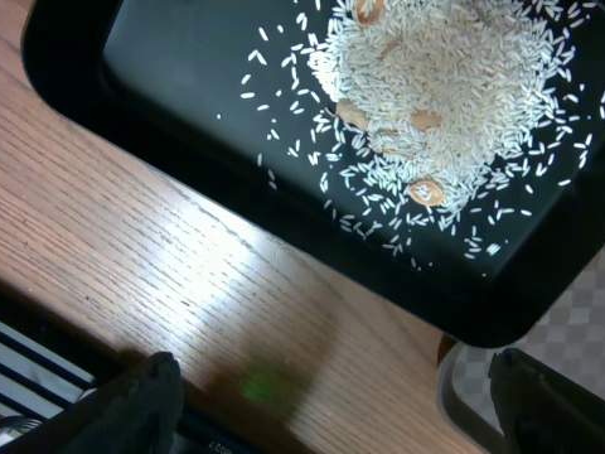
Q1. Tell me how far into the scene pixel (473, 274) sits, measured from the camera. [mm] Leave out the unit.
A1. 239

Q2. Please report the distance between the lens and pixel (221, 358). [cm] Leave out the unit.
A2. 27.1

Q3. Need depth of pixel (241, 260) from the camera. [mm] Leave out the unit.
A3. 248

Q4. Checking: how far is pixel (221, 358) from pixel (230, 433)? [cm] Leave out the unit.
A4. 5.8

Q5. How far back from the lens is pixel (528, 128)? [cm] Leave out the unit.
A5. 21.1

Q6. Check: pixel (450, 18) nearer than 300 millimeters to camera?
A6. yes

